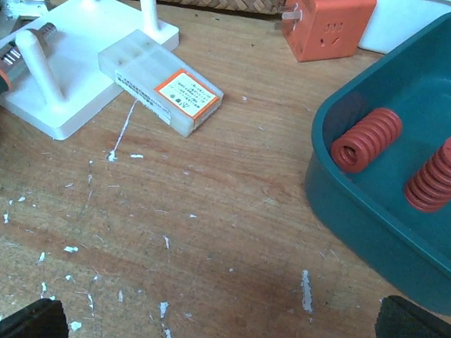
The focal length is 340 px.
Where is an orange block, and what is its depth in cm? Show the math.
Pixel: (328, 31)
Endpoints: (282, 26), (366, 26)
Size in pixels = 366 − 282 = 84 px
Physical size ≈ 8.0 cm
Depth = focal length × physical size ÷ size in pixels = 340 × 8.0 ÷ 84 = 32.4 cm
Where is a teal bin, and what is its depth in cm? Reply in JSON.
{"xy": [438, 79], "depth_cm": 31.6}
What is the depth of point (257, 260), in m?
0.224
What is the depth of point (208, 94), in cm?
27.5
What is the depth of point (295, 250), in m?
0.229
